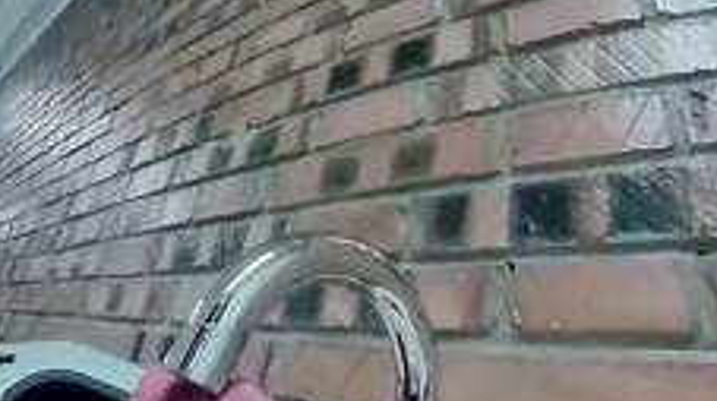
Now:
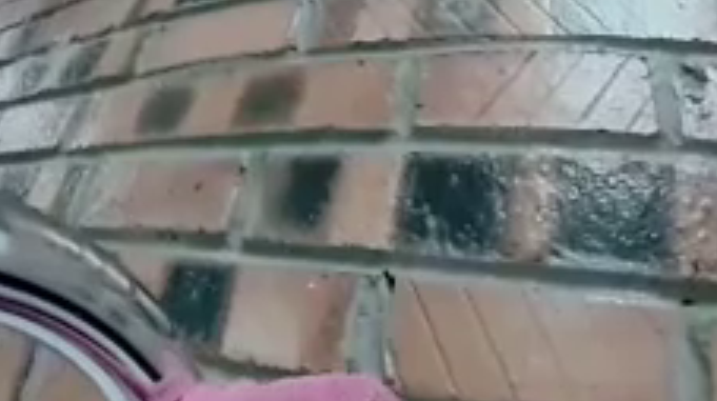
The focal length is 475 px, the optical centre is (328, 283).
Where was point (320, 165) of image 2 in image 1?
[456, 200]
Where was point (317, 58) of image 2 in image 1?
[441, 126]
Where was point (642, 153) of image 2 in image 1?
[664, 160]
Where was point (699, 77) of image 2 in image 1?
[701, 97]
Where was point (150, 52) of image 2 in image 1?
[316, 132]
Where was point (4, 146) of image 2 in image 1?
[212, 212]
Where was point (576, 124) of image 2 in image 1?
[618, 149]
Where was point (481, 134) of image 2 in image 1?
[558, 165]
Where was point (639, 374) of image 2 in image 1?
[671, 301]
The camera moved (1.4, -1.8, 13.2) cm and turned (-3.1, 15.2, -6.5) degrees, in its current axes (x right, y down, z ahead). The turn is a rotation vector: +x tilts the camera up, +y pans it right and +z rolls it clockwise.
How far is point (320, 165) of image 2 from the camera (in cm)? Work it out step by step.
Match in image 1: (456, 200)
Lens distortion: small
With the camera's turn undone = (456, 200) rotated by (3.1, -15.2, 6.5) degrees = (338, 184)
Parallax in y = 184 - 165 = 19 px
Pixels from centre = 184 - 283 = -99 px
Depth = (focal length · move down - pixels from centre · move ahead) / parallax = (475 · (-1.8) - (-99) · 13.2) / 19 = (-855 - (-1306.8)) / 19 = 451.8 / 19 = 23.8 cm
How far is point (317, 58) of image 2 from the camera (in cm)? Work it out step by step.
Match in image 1: (441, 126)
Lens distortion: too large to triangulate
Estimated depth ≈ 25.5 cm
